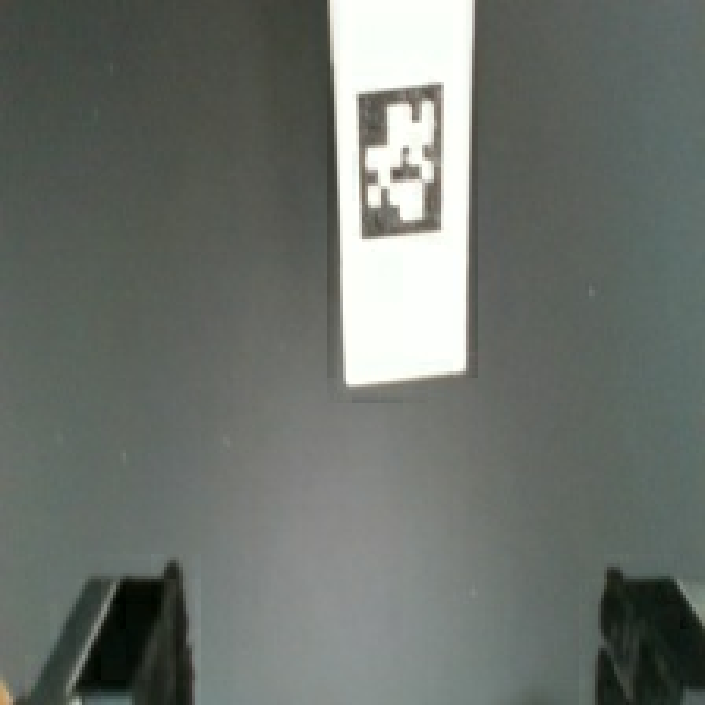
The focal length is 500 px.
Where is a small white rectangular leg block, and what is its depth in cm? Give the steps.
Location: (401, 70)
Edges: (338, 193), (470, 193)
Apparent size = 470 - 338 = 132 px
True size ~ 3.1 cm
Depth = focal length * true size / apparent size = 500 * 3.1 / 132 = 11.7 cm
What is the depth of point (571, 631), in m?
0.184
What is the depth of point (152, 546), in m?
0.175
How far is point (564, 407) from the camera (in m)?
0.163
